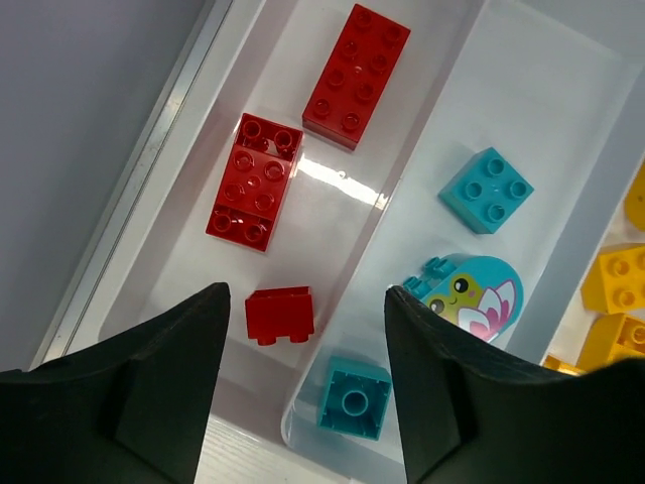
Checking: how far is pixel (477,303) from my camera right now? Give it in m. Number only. 0.183
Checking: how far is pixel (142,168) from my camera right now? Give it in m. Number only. 0.221
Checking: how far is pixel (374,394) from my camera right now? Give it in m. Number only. 0.191
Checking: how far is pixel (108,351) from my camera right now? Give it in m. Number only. 0.083
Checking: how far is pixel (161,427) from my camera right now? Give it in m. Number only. 0.089
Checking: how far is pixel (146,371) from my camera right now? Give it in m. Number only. 0.081
